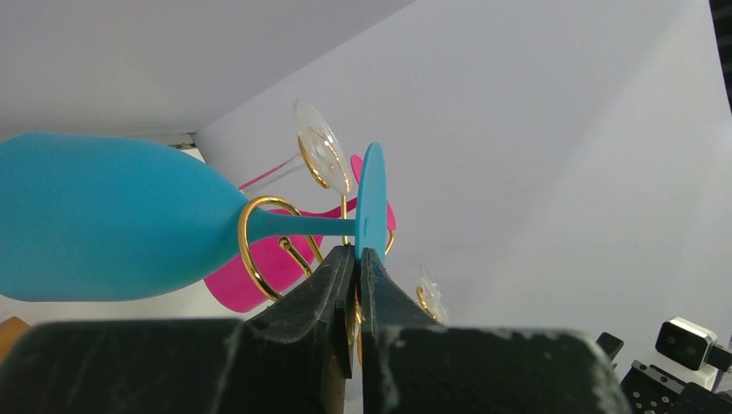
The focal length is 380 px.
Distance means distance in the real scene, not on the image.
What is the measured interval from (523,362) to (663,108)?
0.860 m

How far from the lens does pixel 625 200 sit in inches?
28.63

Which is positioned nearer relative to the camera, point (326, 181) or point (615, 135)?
point (326, 181)

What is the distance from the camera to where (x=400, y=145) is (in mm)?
729

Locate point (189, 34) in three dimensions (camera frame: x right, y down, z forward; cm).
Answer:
(-19.9, -19.4, 40.7)

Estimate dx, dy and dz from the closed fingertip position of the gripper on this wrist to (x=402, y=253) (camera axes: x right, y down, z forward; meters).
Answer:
(0.071, 0.071, 0.635)

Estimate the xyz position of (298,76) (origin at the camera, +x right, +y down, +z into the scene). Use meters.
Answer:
(-0.139, -0.257, 0.712)

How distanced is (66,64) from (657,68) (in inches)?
34.29

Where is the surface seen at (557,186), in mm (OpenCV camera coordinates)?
(364, -48, 729)

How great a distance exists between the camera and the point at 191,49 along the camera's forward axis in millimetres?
440

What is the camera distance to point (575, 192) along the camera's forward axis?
730mm

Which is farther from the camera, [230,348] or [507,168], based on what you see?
[507,168]

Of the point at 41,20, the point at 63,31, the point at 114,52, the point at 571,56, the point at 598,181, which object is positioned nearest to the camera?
the point at 41,20

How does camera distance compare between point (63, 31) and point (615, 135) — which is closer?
point (63, 31)

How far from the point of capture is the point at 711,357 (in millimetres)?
383

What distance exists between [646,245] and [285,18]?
30.89 inches

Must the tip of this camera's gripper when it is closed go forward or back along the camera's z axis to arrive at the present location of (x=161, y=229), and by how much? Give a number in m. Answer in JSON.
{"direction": "back", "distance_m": 0.021}

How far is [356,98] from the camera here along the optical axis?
2.340ft

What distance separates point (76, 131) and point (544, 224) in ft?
2.614

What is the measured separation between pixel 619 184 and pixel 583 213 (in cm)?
8.4

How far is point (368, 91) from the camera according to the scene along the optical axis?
27.89 inches

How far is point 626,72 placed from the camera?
668 millimetres

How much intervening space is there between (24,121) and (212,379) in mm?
547

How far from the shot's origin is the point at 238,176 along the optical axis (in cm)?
77.5

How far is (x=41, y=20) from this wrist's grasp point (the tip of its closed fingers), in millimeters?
334

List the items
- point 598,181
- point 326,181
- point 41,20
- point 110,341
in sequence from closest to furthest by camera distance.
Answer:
point 110,341
point 326,181
point 41,20
point 598,181

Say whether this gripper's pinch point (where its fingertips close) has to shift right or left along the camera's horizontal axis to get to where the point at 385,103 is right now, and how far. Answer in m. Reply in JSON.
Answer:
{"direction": "right", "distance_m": 0.032}
